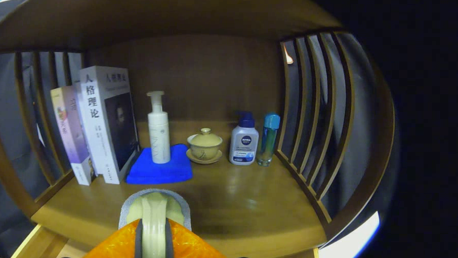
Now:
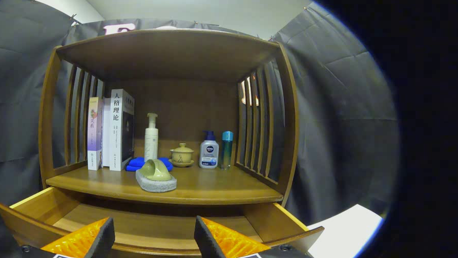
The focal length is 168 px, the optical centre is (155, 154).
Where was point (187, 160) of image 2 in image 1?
[213, 156]
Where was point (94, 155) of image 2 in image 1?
[80, 168]
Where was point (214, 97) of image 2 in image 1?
[246, 59]
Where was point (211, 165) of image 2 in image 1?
[247, 161]
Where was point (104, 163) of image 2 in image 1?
[98, 171]
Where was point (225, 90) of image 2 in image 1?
[262, 49]
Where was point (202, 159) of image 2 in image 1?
[234, 153]
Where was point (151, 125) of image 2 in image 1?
[156, 108]
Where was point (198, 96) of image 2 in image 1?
[223, 56]
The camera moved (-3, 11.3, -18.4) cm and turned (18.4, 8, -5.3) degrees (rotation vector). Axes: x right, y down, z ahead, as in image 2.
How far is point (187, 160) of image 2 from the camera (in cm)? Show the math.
Match in image 1: (213, 156)
Lens distortion: small
Without the rotation = (213, 156) rotated by (-18.4, -8, 5.3) degrees = (187, 216)
Shift in y = 216 - 160 = 56 px
Pixels from centre = 216 - 154 = 62 px
Depth = (focal length * move down - pixels from centre * move ahead) / shift = (168 * 11.3 - 62 * (-18.4)) / 56 = (1898.4 - (-1140.8)) / 56 = 3039.2 / 56 = 54.3 cm
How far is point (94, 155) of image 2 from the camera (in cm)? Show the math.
Match in image 1: (80, 168)
Lens distortion: too large to triangulate
Depth ≈ 46.7 cm
